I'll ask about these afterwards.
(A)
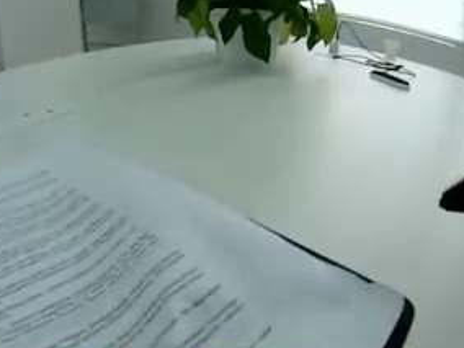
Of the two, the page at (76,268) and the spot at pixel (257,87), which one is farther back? The spot at pixel (257,87)
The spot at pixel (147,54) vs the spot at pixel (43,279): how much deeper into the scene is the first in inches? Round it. 30 inches
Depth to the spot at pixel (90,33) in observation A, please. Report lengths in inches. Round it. 125 inches
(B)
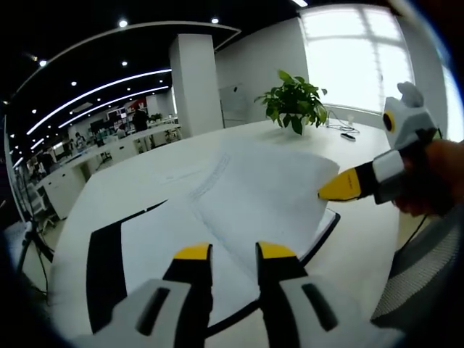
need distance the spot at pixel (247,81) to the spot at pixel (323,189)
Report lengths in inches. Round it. 132 inches
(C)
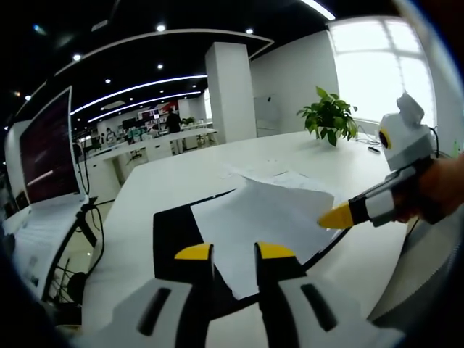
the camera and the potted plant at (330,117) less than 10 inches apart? Nope
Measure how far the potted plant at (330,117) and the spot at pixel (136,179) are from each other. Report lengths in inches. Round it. 44 inches
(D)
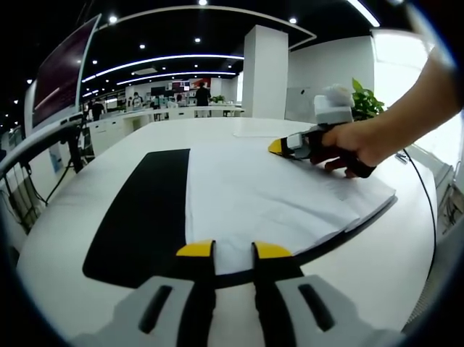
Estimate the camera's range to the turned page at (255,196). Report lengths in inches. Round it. 7 inches
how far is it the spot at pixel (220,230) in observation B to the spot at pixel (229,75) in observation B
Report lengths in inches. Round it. 151 inches
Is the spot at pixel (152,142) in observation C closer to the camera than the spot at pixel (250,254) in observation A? Nope
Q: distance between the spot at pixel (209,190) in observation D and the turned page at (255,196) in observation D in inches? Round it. 2 inches
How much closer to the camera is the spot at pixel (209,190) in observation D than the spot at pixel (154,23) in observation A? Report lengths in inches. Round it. 101 inches
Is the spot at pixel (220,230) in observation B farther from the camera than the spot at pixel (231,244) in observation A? Yep
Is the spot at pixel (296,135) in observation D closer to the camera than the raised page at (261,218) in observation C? Yep
